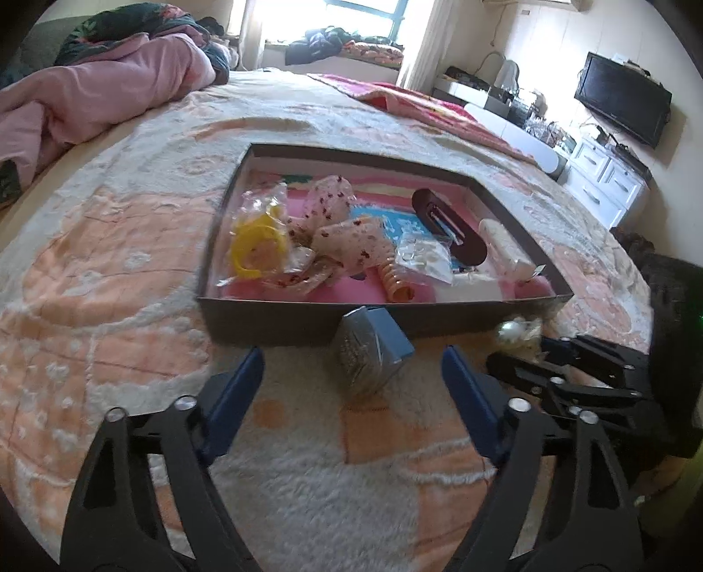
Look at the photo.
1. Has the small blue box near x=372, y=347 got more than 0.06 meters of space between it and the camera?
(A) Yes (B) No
A
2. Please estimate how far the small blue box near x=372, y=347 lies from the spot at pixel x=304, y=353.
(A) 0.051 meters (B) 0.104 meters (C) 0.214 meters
A
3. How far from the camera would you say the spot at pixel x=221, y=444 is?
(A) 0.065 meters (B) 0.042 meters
A
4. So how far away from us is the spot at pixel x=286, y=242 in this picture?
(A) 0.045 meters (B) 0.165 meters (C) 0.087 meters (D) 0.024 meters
B
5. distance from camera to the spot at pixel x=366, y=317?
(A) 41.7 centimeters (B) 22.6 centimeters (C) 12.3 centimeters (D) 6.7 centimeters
C
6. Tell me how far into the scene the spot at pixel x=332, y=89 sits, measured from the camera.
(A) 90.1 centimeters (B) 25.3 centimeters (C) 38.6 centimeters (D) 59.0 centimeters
A
